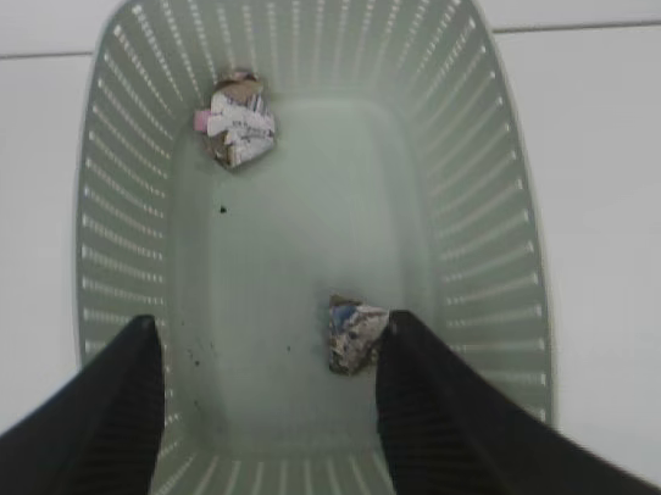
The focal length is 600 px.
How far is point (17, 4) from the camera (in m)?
0.34
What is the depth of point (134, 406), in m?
0.10
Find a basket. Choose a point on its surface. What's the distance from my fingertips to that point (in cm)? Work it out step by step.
Where the fingertips would meet: at (267, 330), depth ≈ 12.1 cm
Basket: at (388, 200), depth ≈ 29.9 cm
Forward = object depth - fingertip depth = 29.9 - 12.1 = 17.8 cm
Right of the fingertips ≈ 5.9 cm
Down from the fingertips ≈ -2.8 cm
Distance = √(forward² + right² + down²) = √(17.8² + 5.9² + (-2.8)²) = 19.0 cm
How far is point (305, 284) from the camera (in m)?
0.29
